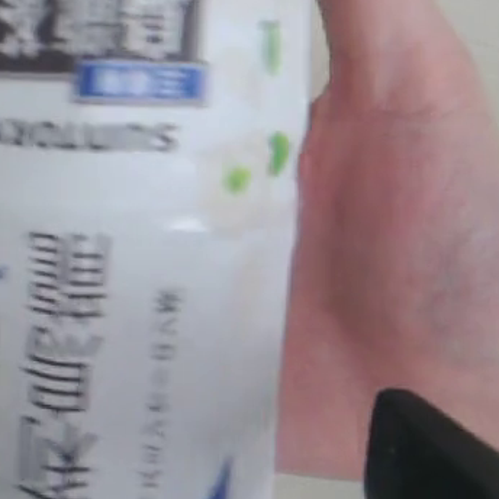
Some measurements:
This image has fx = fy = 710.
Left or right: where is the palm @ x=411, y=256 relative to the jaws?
right
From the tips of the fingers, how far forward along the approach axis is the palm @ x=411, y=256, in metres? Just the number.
0.018
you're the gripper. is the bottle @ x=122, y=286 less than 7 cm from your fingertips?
yes
